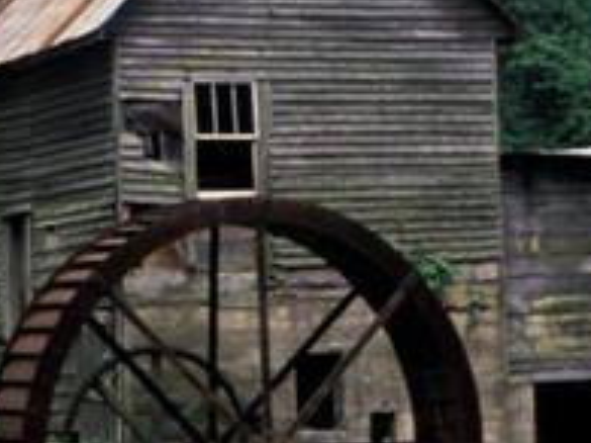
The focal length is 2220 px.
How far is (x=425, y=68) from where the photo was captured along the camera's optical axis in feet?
59.4

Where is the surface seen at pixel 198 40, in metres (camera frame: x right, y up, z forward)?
(-0.75, 1.39, 17.08)

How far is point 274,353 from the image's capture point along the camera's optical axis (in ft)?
57.8

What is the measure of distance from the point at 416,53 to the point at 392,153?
33.1 inches

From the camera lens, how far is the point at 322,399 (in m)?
17.1

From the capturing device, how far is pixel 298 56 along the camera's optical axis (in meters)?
17.5

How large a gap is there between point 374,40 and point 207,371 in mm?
3096

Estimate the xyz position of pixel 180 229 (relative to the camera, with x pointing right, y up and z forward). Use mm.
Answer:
(-819, -54, 15699)

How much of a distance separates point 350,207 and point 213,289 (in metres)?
1.65

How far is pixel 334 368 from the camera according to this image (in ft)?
57.4

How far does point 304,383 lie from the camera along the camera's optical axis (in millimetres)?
18529

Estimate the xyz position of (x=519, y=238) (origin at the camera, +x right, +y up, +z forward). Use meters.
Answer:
(1.86, -0.14, 18.75)

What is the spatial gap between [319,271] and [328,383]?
111 cm

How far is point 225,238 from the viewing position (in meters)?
17.2

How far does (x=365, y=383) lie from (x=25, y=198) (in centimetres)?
317

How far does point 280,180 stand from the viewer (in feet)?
57.3

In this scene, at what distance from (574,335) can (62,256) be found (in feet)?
14.6

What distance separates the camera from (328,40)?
58.0 feet
